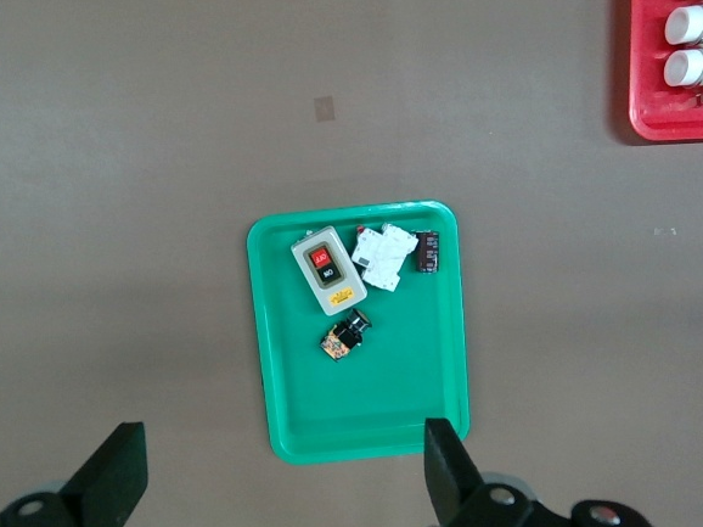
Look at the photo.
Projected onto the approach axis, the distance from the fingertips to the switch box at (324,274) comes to 15.9 inches.
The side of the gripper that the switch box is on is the right.
